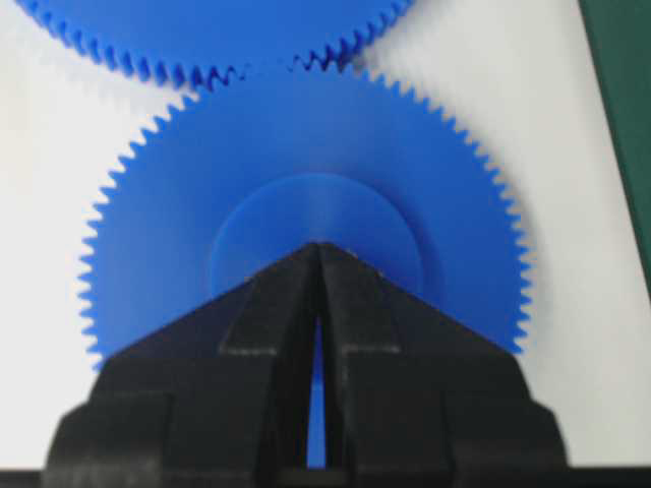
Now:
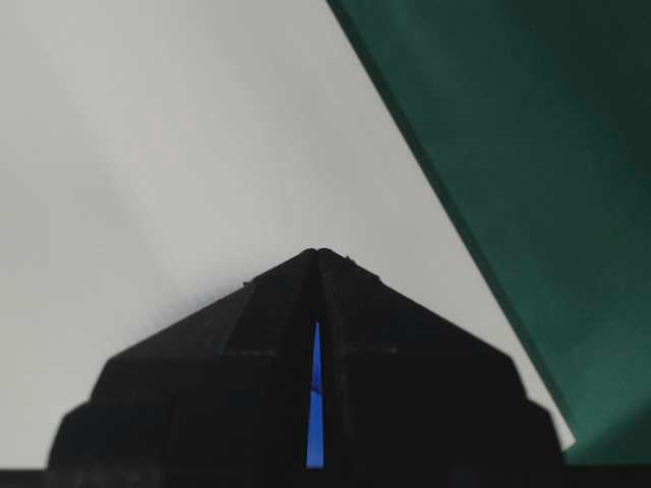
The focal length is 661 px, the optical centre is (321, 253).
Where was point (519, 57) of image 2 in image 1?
out of view
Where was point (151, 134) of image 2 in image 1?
out of view
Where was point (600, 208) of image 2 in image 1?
out of view
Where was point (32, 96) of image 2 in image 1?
out of view
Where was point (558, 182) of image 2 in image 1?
out of view
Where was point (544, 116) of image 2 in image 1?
out of view
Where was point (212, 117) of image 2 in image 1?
out of view
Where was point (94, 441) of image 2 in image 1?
on the gripper
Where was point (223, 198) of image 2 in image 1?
out of view
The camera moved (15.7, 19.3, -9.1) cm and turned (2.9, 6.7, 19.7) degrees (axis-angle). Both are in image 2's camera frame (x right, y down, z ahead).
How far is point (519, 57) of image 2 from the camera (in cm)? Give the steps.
Same point in image 1: out of view, so can't triangulate
Depth ≈ 29.6 cm
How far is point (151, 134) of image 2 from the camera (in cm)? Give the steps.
Same point in image 1: out of view, so can't triangulate
Depth ≈ 28.7 cm
